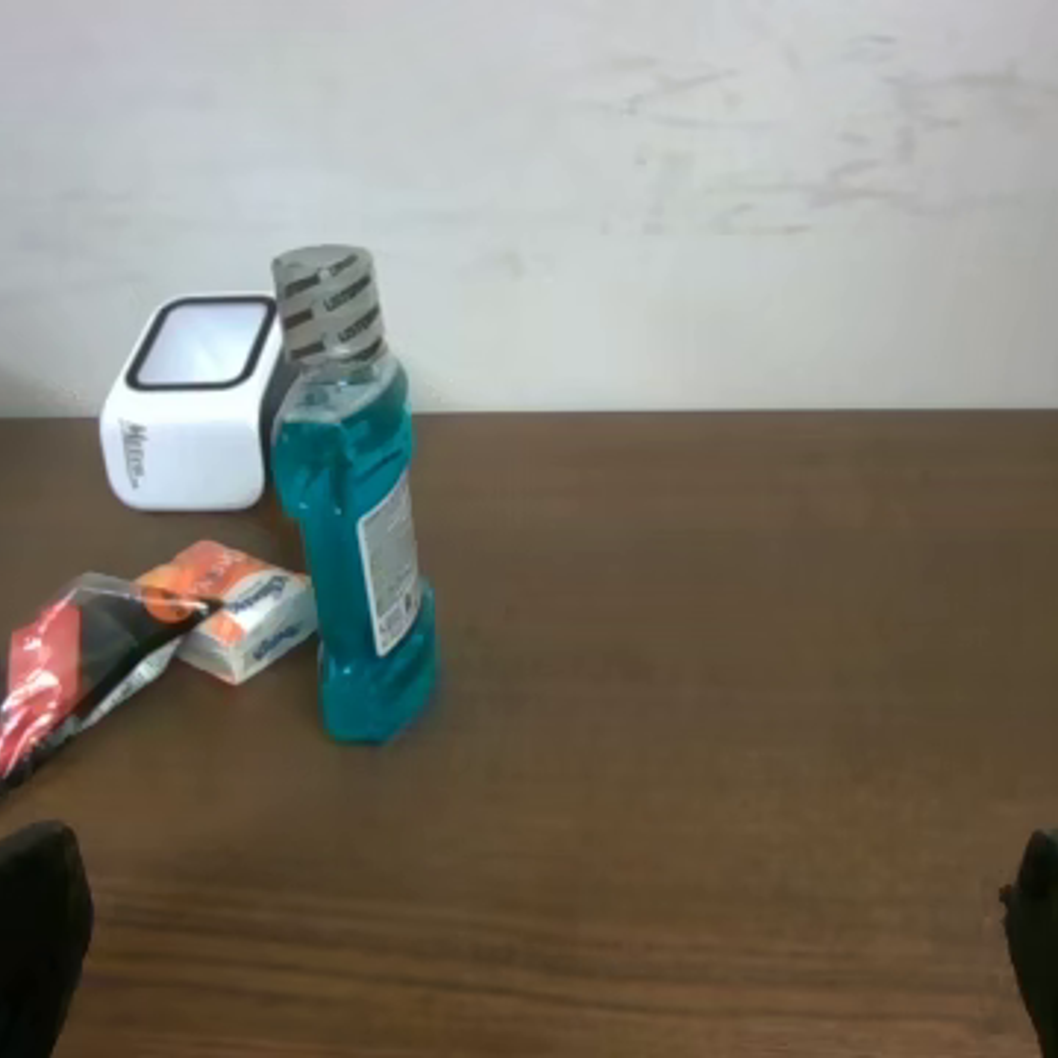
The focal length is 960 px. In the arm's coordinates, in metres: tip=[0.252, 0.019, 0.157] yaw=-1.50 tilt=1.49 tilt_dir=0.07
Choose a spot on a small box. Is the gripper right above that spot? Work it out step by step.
Small box: at (263, 627)
Spot straight below the gripper: below the image
Gap right in the image ≈ -0.123 m
Gap up in the image ≈ 0.254 m
Image right, in the arm's axes = (cos(yaw), sin(yaw)) = (cos(-1.50), sin(-1.50)) = (0.071, -0.997)
Image up, in the arm's axes = (-sin(yaw), cos(yaw)) = (0.997, 0.071)
Move = gap right * image right + gap up * image up = -0.123 * (0.071, -0.997) + 0.254 * (0.997, 0.071) = (0.245, 0.141) m
Target = tip + move = (0.252, 0.019) + (0.245, 0.141) = (0.497, 0.160) m
Length of the move = sqrt(0.245^2 + 0.141^2) = 0.283 m
Lined up (within 0.02 m)? 0.283 >= 0.02, so no
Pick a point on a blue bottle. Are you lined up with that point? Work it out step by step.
Blue bottle: at (339, 439)
Spot straight below the gripper: below the image
Gap right in the image ≈ -0.067 m
Gap up in the image ≈ 0.206 m
Image right, in the arm's axes = (cos(yaw), sin(yaw)) = (cos(-1.50), sin(-1.50)) = (0.071, -0.997)
Image up, in the arm's axes = (-sin(yaw), cos(yaw)) = (0.997, 0.071)
Move = gap right * image right + gap up * image up = -0.067 * (0.071, -0.997) + 0.206 * (0.997, 0.071) = (0.201, 0.081) m
Target = tip + move = (0.252, 0.019) + (0.201, 0.081) = (0.453, 0.100) m
Length of the move = sqrt(0.201^2 + 0.081^2) = 0.217 m
Lined up (within 0.02 m)? 0.217 >= 0.02, so no
